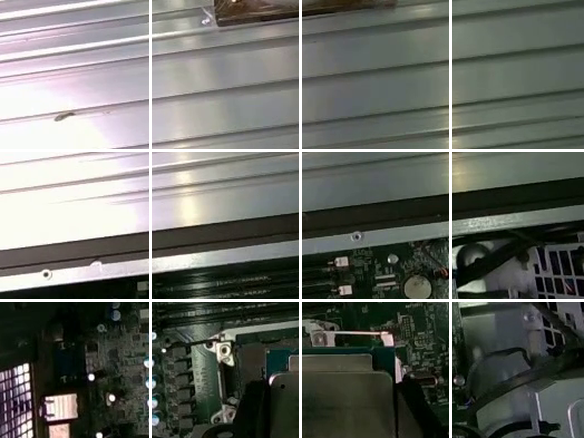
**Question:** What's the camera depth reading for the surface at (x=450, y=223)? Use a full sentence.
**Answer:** In this image, the depth of the surface at (x=450, y=223) is roughly 19.0 cm.

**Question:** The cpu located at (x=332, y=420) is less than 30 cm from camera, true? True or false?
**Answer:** true

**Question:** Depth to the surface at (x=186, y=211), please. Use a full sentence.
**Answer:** From the lens, the surface at (x=186, y=211) is about 38.2 cm away.

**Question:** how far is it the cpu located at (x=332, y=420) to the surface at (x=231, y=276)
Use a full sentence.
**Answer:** The distance of the cpu located at (x=332, y=420) from the surface at (x=231, y=276) is about 20.1 cm.

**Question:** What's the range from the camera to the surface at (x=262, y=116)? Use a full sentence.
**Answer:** Judging by eye, the surface at (x=262, y=116) is 38.2 cm from the camera.

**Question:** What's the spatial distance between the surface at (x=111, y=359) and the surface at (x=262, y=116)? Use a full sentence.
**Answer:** Between the surface at (x=111, y=359) and the surface at (x=262, y=116), the distance is 23.0 cm.

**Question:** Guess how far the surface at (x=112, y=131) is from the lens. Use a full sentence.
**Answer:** From the lens, the surface at (x=112, y=131) is about 38.8 cm away.

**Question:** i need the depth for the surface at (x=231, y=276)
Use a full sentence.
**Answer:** The estimated depth of the surface at (x=231, y=276) from the camera is 33.9 cm.

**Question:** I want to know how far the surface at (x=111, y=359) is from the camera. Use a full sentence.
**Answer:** From the lens, the surface at (x=111, y=359) is about 33.8 cm away.

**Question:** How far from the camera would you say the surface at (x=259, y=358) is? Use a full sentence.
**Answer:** The surface at (x=259, y=358) is at a depth of 32.9 cm.

